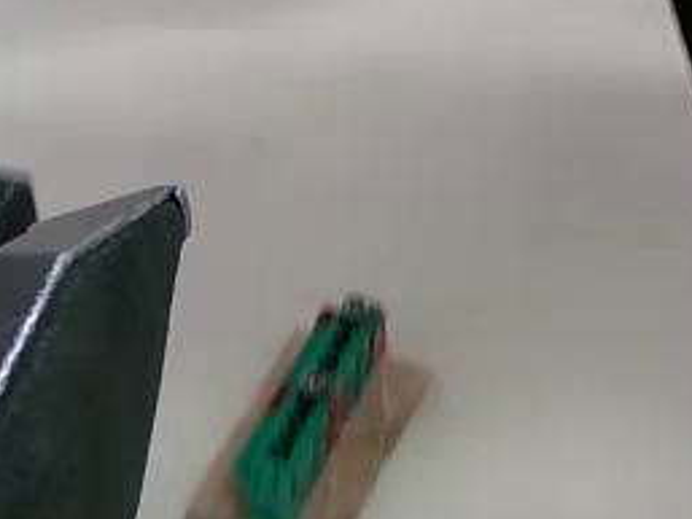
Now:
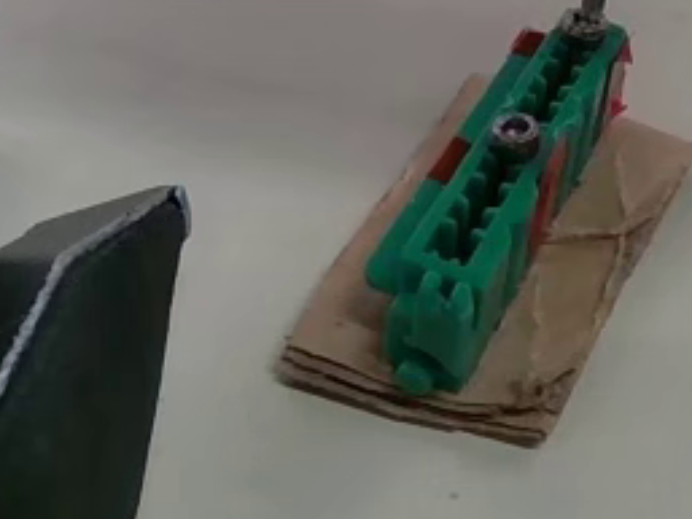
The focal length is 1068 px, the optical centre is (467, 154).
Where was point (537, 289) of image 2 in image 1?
[333, 470]
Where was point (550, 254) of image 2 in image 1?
[340, 448]
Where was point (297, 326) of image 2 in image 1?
[193, 504]
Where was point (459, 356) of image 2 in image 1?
[286, 514]
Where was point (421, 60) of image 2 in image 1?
[263, 323]
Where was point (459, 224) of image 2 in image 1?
[283, 435]
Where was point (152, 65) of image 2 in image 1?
hidden
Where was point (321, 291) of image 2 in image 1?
[206, 482]
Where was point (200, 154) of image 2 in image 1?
hidden
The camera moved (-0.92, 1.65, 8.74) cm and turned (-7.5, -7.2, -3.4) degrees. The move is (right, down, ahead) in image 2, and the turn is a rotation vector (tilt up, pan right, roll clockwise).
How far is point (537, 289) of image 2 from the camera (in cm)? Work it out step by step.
Match in image 1: (333, 470)
Lens distortion: small
Without the rotation = (333, 470) rotated by (7.5, 7.2, 3.4) degrees = (456, 317)
Shift in x = 456 − 537 = -81 px
Pixels from centre = 456 − 467 = -11 px
Depth = (focal length × move right − pixels from centre × move ahead) ÷ shift = (1068 × (-0.92) − (-11) × 8.74) ÷ (-81) = (-982.56 − (-96.14)) ÷ (-81) = -886.42 ÷ (-81) = 10.9 cm
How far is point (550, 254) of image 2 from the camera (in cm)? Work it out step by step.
Match in image 1: (340, 448)
Lens distortion: small
Without the rotation = (340, 448) rotated by (7.5, 7.2, 3.4) degrees = (464, 296)
Shift in x = 464 − 550 = -86 px
Pixels from centre = 464 − 467 = -3 px
Depth = (focal length × move right − pixels from centre × move ahead) ÷ shift = (1068 × (-0.92) − (-3) × 8.74) ÷ (-86) = (-982.56 − (-26.22)) ÷ (-86) = -956.34 ÷ (-86) = 11.1 cm
